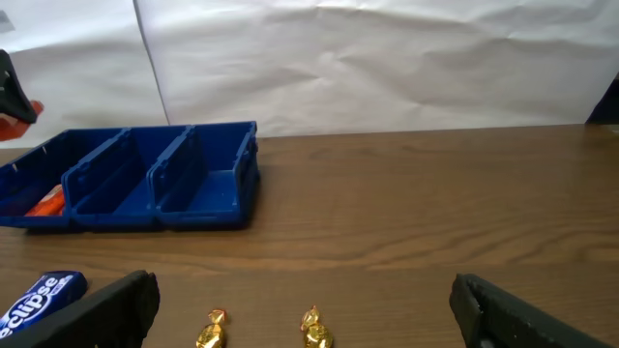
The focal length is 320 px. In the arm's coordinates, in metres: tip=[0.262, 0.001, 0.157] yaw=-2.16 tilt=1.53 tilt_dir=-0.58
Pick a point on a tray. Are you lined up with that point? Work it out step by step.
Tray: at (209, 184)
Spot straight below the gripper: below the image
Gap right in the image ≈ -0.161 m
Gap up in the image ≈ 0.320 m
Image right, in the arm's axes = (cos(yaw), sin(yaw)) = (cos(-2.16), sin(-2.16)) = (-0.556, -0.831)
Image up, in the arm's axes = (-sin(yaw), cos(yaw)) = (0.831, -0.556)
Move = gap right · image right + gap up · image up = -0.161 · (-0.556, -0.831) + 0.320 · (0.831, -0.556) = (0.355, -0.044) m
Goal = tip + move = (0.262, 0.001) + (0.355, -0.044) = (0.617, -0.043) m
Length of the move = √(0.355² + (-0.044)²) = 0.358 m
Lined up (within 0.02 m)? 0.358 ≥ 0.02, so no
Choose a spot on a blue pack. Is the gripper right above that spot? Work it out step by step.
Blue pack: at (40, 296)
Spot straight below the gripper: below the image
Gap right in the image ≈ -0.243 m
Gap up in the image ≈ 0.106 m
Image right, in the arm's axes = (cos(yaw), sin(yaw)) = (cos(-2.16), sin(-2.16)) = (-0.556, -0.831)
Image up, in the arm's axes = (-sin(yaw), cos(yaw)) = (0.831, -0.556)
Move = gap right · image right + gap up · image up = -0.243 · (-0.556, -0.831) + 0.106 · (0.831, -0.556) = (0.223, 0.143) m
Goal = tip + move = (0.262, 0.001) + (0.223, 0.143) = (0.485, 0.144) m
Length of the move = √(0.223² + 0.143²) = 0.265 m
Lined up (within 0.02 m)? 0.265 ≥ 0.02, so no
